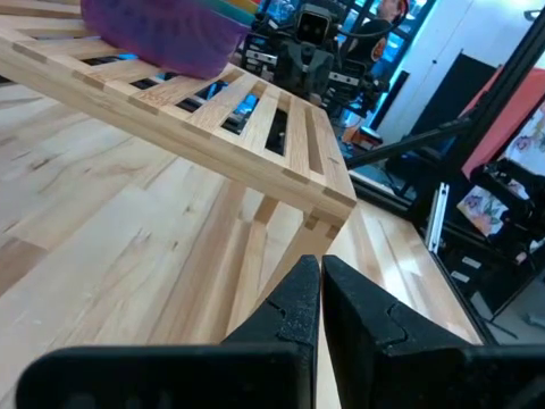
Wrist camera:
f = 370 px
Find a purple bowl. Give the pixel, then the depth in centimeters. (x=165, y=33), 23.0 centimeters
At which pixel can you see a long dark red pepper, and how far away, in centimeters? long dark red pepper not visible
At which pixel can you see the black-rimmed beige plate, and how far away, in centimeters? can't see any black-rimmed beige plate
